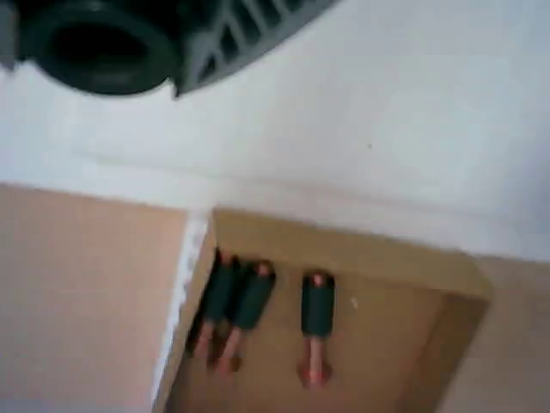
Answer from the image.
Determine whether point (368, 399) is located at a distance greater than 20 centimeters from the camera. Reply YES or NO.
YES

